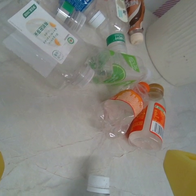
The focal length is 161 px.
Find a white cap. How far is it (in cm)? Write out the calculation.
Location: (98, 183)
Endpoints: (87, 183), (109, 185)
Size in the image = sqrt((109 - 87)^2 + (185 - 183)^2) = 22 px
Actual size: about 3.0 cm
Depth = focal length * actual size / size in the image = 161 * 3.0 / 22 = 22.0 cm
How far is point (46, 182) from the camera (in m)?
0.217
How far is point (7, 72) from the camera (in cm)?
23.3
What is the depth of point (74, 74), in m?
0.234
